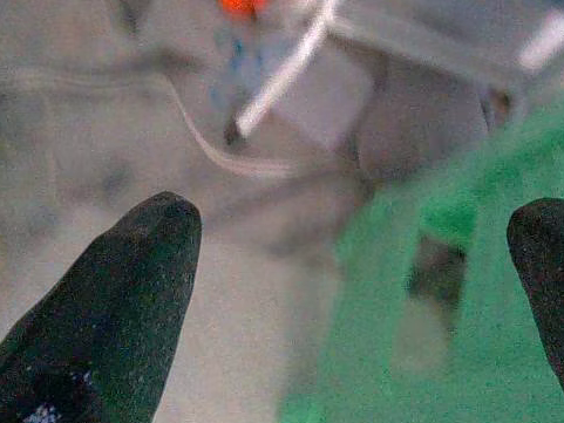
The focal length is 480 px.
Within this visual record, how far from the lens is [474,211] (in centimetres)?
40.1

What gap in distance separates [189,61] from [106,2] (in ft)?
0.586

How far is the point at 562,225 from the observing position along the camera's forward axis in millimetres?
81

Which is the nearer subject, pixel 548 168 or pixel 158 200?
pixel 158 200

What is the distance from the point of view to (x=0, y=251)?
640mm

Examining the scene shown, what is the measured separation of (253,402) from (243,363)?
0.163 feet

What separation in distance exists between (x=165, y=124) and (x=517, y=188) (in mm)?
540

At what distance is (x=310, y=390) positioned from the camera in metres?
0.537

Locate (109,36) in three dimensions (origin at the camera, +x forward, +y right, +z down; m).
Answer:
(0.780, -0.279, -0.284)

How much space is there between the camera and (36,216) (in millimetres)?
660

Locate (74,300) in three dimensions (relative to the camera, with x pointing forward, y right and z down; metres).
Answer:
(0.066, -0.027, 0.012)

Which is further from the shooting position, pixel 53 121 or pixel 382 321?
pixel 53 121

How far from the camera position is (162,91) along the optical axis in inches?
29.66

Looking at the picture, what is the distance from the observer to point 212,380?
2.090 feet

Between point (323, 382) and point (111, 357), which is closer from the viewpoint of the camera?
point (111, 357)

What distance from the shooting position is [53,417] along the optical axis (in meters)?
0.057

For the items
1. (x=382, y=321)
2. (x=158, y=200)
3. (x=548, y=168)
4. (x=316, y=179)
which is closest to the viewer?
(x=158, y=200)

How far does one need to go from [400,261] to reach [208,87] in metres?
0.461

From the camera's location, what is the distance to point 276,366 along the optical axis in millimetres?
659

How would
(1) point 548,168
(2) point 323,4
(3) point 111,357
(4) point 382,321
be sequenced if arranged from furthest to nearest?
(2) point 323,4
(4) point 382,321
(1) point 548,168
(3) point 111,357

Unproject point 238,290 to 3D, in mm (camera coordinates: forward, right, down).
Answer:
(682, -59, 110)

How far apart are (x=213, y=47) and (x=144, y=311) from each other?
0.783 meters
